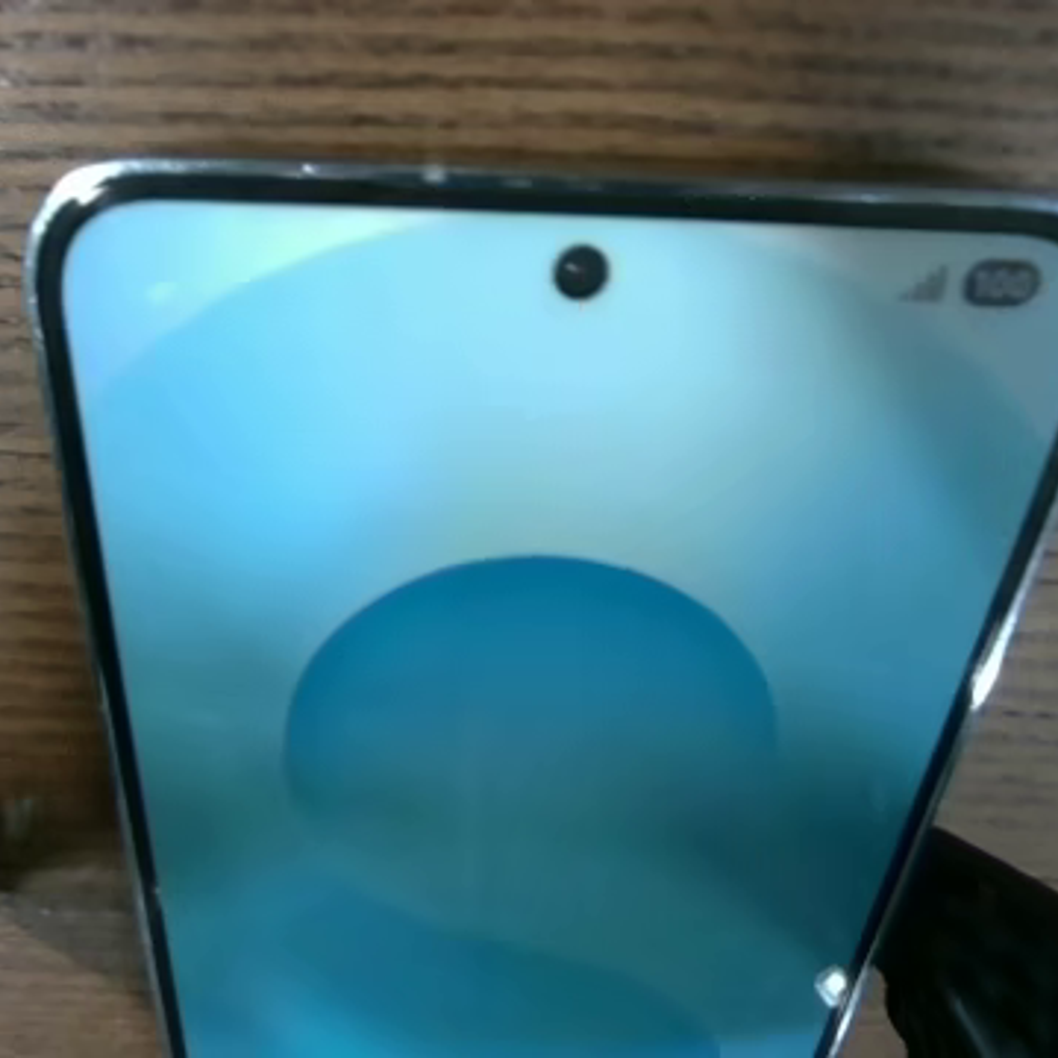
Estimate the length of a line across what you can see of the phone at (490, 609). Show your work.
True size ~ 7.1 cm
Opposite edges: (86, 609), (1015, 609)
Size in the image = 1015 - 86 = 929 px
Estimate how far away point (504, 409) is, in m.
0.07
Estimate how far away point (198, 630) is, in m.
0.07
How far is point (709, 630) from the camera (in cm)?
7.2
